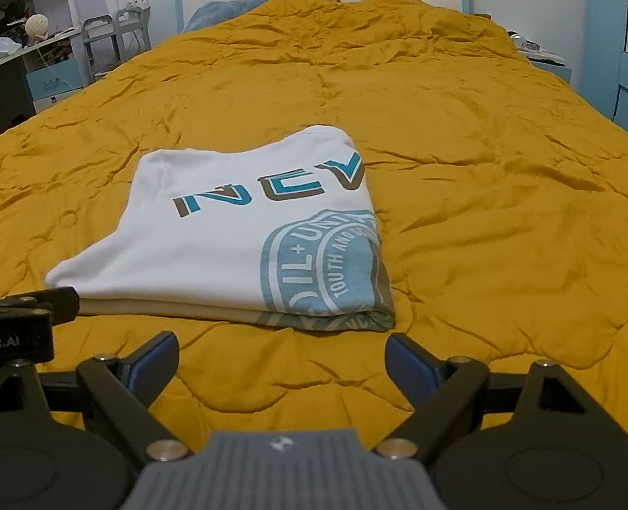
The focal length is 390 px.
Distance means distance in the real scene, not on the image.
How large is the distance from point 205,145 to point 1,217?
13.44 inches

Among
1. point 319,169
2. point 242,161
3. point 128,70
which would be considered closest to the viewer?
point 319,169

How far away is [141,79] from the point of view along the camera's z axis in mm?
1036

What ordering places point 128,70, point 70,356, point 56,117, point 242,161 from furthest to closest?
point 128,70
point 56,117
point 242,161
point 70,356

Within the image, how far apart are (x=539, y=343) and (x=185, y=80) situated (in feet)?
3.523

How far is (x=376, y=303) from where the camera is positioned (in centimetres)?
26.1

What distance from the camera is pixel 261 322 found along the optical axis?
0.269m

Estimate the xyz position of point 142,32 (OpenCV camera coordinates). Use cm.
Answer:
(-94.8, -126.3, 179.1)

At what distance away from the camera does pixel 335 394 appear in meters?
0.225

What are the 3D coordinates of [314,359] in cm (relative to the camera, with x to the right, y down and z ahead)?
(0.1, 6.8, 24.7)

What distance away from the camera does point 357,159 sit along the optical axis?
42.7cm

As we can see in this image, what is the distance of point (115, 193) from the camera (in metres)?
0.473

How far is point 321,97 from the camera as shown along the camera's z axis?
0.752 meters

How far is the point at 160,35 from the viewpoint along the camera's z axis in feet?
6.320

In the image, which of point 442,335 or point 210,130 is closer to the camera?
point 442,335

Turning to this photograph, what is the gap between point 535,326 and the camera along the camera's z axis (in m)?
0.244

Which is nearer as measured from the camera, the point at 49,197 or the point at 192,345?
the point at 192,345

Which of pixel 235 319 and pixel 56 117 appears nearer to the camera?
pixel 235 319

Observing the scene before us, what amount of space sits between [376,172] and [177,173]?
0.240 metres

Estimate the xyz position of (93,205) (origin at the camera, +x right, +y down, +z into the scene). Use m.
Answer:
(-0.283, -0.064, 0.443)

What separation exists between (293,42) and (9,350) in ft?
4.910

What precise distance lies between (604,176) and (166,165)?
59.2 centimetres

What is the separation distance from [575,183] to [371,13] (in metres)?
1.301
